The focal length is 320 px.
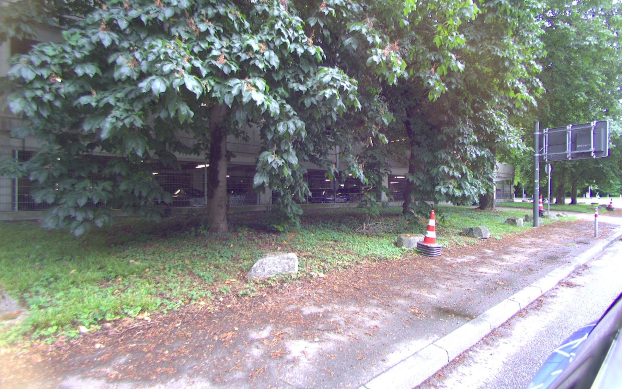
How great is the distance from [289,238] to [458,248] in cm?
408

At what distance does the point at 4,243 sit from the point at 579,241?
44.8 ft

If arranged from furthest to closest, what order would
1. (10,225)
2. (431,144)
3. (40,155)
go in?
(431,144), (10,225), (40,155)

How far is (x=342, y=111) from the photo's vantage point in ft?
13.2

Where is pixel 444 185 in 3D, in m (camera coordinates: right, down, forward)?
(3.48, -0.13, 8.09)

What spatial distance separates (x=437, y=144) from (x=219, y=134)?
20.5 feet

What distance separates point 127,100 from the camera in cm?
339

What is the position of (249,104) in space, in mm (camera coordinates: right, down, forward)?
(-590, -853, 3293)

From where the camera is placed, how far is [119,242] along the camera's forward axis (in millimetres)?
5774

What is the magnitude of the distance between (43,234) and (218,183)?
11.0 feet

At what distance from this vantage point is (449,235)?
949cm

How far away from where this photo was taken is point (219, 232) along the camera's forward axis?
22.5 ft

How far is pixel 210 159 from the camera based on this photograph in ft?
23.2

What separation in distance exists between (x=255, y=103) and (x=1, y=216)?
870 centimetres

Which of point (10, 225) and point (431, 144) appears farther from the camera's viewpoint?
point (431, 144)

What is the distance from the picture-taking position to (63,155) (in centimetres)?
487

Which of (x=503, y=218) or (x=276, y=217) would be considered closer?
(x=276, y=217)

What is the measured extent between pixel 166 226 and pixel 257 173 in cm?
449

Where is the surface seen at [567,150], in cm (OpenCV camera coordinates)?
(1010, -149, 1245)

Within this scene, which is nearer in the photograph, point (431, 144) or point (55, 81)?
point (55, 81)

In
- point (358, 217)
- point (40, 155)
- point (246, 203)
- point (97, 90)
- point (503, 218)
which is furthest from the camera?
point (503, 218)

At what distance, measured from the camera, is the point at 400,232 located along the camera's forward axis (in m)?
9.16

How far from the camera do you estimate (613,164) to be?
28.0 m
